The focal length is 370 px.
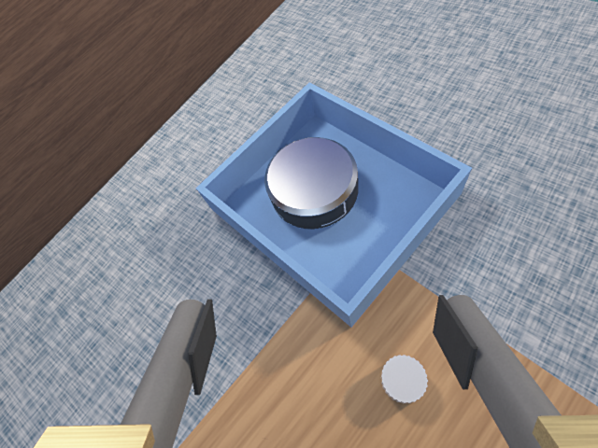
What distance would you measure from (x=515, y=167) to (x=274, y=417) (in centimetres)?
30.2

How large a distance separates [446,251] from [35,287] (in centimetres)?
39.6

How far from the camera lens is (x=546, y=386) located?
262mm

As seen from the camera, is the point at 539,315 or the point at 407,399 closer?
the point at 407,399

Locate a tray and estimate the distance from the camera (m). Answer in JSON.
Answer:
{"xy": [376, 212], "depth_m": 0.342}

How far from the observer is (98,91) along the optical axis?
1.608 ft

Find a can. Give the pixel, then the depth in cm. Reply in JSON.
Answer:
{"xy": [312, 182], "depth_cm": 32.6}

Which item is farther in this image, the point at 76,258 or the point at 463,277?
the point at 76,258

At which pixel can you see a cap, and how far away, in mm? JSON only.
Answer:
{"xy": [404, 379], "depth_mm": 263}

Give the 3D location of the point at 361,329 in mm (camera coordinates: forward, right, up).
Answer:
(300, 50, -86)

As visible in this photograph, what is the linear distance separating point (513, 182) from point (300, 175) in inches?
7.62

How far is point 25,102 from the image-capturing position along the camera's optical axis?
427 millimetres

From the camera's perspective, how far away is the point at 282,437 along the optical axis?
10.82 inches

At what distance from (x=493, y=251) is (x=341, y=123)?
18.8 cm

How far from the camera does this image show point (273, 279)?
33.3cm

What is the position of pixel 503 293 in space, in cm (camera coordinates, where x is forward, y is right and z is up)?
(29.5, 16.2, -5.5)

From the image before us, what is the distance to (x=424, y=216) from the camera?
0.291m

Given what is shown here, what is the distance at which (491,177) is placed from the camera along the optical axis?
0.342 meters

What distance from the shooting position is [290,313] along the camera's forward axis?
317 mm

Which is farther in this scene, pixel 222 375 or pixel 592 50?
pixel 592 50
